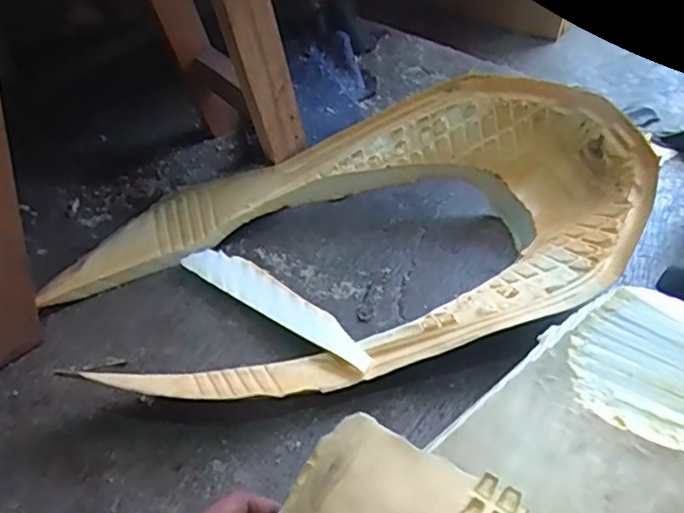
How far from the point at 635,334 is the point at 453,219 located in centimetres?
36.2

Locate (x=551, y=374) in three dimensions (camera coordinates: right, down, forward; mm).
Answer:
(168, 94, 505)

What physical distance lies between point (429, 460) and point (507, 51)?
1210 mm

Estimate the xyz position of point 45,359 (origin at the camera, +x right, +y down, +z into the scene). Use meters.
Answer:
(-0.324, 0.112, 0.689)

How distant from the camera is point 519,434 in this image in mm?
479

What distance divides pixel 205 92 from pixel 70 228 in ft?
0.889

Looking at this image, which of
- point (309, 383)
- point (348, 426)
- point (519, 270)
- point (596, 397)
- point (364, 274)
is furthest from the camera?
point (364, 274)

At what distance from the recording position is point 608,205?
0.721m

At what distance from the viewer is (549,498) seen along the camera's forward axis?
0.450 metres

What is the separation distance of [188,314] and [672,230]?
2.040ft

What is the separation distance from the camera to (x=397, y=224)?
0.842 metres

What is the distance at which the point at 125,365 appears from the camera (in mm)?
686

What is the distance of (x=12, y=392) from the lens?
0.665m

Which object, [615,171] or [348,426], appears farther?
[615,171]

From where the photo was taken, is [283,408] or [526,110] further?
[526,110]

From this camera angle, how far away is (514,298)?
0.668 metres

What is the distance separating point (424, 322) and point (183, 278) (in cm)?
29.7

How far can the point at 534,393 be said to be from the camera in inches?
19.55

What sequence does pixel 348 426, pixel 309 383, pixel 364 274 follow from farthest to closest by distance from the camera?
1. pixel 364 274
2. pixel 309 383
3. pixel 348 426

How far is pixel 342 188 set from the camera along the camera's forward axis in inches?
32.26

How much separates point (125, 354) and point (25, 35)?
21.36 inches

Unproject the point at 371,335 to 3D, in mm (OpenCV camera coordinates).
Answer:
(32, 86, 682)

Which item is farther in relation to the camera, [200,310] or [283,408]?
[200,310]
